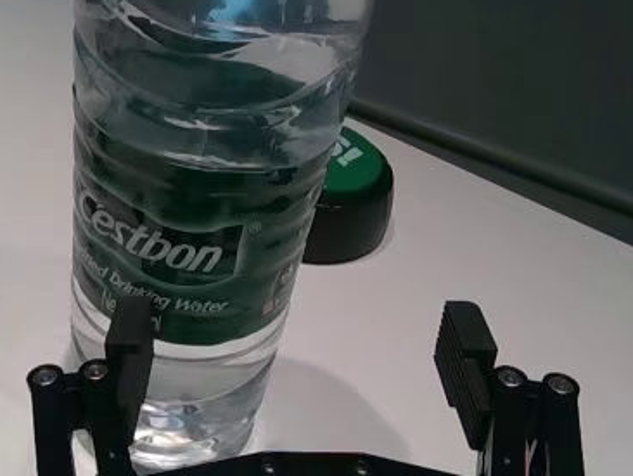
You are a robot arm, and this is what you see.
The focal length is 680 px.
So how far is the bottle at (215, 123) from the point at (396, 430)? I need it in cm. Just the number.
15.3
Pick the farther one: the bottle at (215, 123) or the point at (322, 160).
point at (322, 160)
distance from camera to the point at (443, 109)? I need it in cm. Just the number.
70.2
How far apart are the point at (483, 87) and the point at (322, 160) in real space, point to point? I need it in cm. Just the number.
56.4
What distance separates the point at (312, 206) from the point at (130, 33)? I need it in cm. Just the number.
6.0
